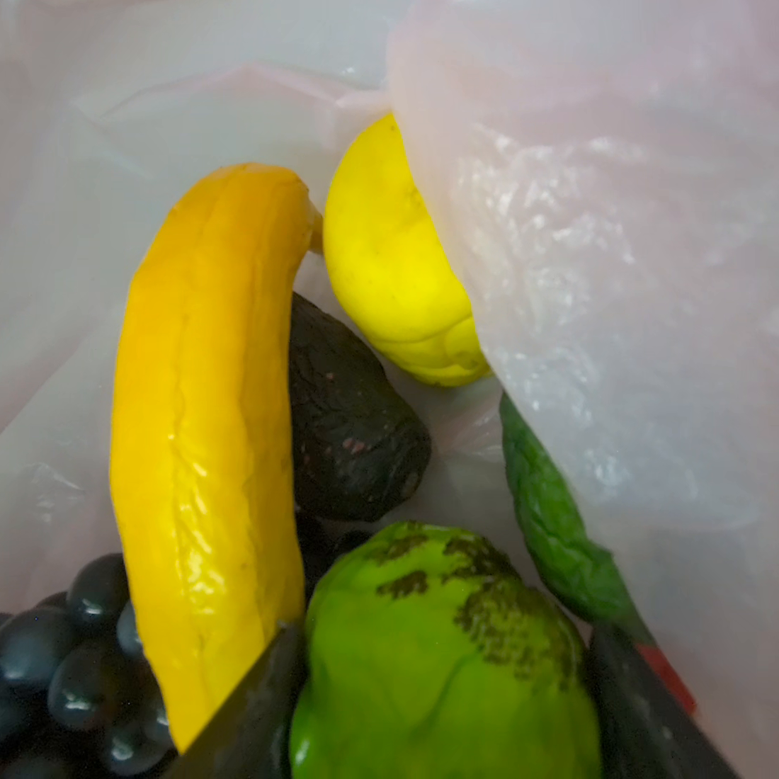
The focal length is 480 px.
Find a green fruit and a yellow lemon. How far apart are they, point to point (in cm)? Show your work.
Green fruit: pixel (445, 683), depth ~ 7.2 cm
Yellow lemon: pixel (394, 281), depth ~ 10.4 cm
Difference in the image plane ~ 6.4 cm
Depth difference = 10.4 - 7.2 = 3.2 cm
Distance = sqrt(difference in the image plane**2 + depth difference**2) = sqrt(6.4**2 + 3.2**2) = 7.2 cm
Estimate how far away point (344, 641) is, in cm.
7.9
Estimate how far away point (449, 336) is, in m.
0.111
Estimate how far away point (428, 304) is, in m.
0.104
